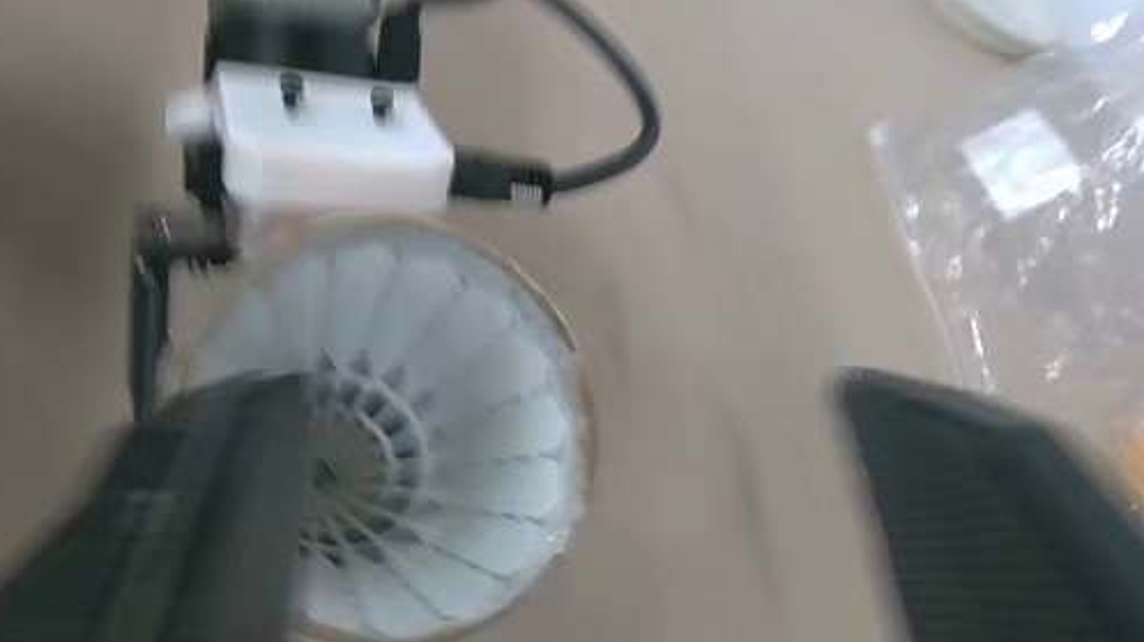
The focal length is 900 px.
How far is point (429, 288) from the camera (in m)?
0.177
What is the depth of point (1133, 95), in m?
0.438
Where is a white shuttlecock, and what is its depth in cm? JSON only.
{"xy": [394, 367], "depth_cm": 18.1}
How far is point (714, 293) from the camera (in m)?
0.388
